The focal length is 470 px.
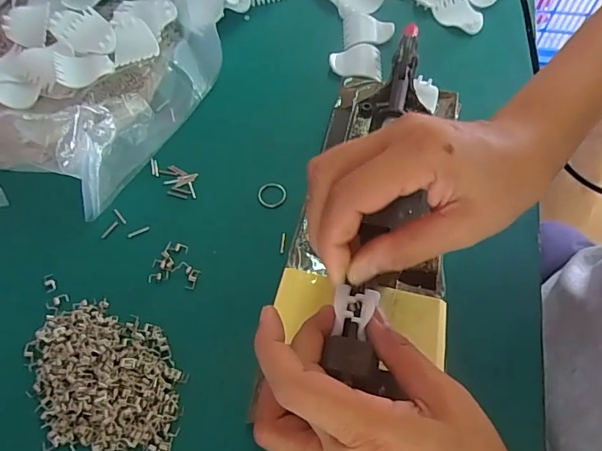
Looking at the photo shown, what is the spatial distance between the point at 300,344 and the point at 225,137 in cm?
20.0

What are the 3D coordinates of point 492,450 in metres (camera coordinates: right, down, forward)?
(0.089, 0.104, 0.216)

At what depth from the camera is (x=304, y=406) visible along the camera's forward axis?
0.205m

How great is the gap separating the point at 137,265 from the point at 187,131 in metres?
0.120

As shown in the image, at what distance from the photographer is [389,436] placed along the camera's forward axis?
19.9cm

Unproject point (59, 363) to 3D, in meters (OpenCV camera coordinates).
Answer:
(-0.146, 0.083, 0.282)

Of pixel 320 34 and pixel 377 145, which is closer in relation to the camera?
pixel 377 145

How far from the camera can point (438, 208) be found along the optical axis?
0.234 metres

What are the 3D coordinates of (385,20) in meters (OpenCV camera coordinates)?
(0.079, -0.191, 0.436)

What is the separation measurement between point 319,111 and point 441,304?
0.626 feet

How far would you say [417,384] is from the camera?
23.0cm

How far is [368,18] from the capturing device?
0.433m

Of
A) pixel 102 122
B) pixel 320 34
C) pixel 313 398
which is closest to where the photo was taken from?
pixel 313 398

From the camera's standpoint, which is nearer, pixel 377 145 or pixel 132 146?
pixel 377 145

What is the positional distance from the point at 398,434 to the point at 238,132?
10.42 inches

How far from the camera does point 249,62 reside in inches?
16.53

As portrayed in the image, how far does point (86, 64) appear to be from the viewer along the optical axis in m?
0.389

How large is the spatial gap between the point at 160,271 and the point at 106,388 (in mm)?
81

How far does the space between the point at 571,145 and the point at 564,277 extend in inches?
6.52

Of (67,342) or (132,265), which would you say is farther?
(132,265)

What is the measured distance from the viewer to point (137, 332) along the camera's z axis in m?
0.298

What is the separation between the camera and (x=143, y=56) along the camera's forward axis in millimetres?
402

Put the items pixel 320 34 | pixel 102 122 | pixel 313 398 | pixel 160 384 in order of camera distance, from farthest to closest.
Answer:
1. pixel 320 34
2. pixel 102 122
3. pixel 160 384
4. pixel 313 398
